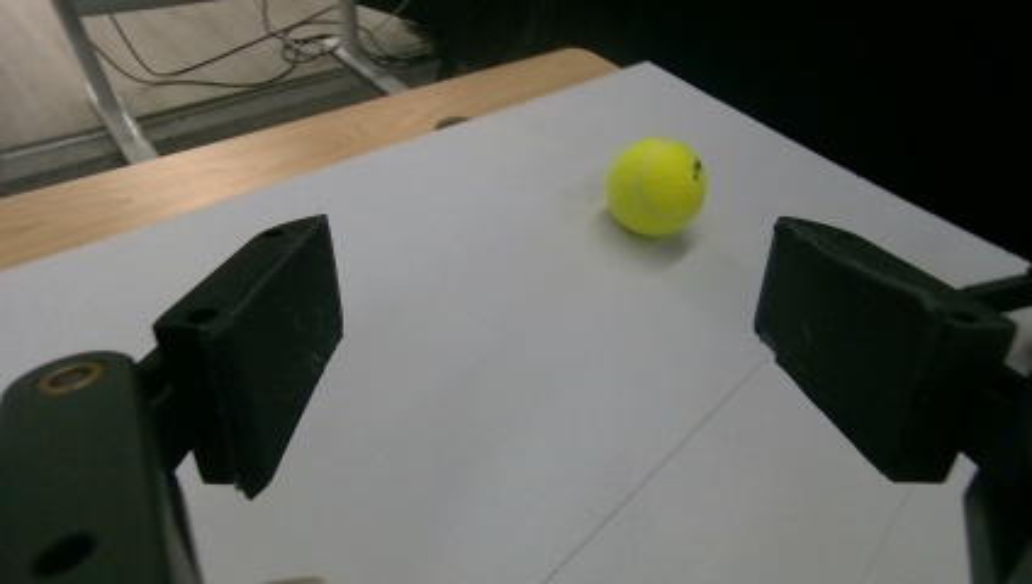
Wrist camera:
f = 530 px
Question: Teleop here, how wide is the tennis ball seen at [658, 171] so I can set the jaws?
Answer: The physical width of the tennis ball seen at [658, 171] comes out to 6.3 centimeters.

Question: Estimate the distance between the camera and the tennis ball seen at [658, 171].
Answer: Relative to the camera, the tennis ball seen at [658, 171] sits at a depth of 33.6 centimeters.

